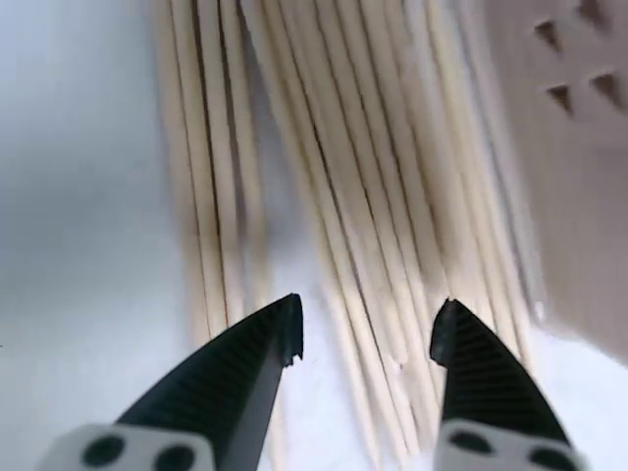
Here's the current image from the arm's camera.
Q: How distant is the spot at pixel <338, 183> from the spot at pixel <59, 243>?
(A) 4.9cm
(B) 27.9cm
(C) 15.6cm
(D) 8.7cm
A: (D)
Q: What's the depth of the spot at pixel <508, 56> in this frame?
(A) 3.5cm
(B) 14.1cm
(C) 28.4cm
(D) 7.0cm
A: (B)
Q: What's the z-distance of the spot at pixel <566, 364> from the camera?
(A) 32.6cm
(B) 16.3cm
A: (B)
